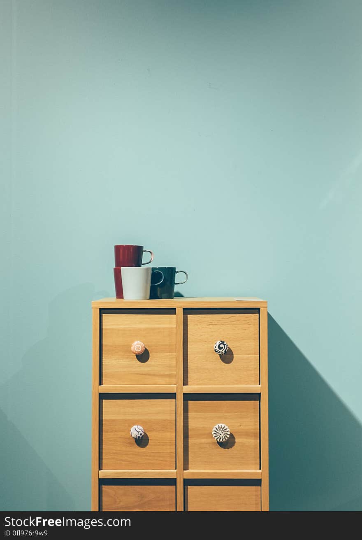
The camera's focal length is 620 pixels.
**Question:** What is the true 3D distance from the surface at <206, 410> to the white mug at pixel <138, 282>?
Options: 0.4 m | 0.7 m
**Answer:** 0.4 m

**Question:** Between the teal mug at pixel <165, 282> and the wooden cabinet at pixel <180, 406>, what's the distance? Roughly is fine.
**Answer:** 0.3 m

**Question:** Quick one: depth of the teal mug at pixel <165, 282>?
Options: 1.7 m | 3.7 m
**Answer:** 1.7 m

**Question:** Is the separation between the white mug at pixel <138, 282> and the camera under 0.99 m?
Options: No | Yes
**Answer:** No

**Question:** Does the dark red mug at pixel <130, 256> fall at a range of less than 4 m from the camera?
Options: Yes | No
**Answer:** Yes

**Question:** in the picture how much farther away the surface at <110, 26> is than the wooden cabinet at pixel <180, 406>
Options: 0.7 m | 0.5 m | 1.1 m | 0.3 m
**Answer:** 0.3 m

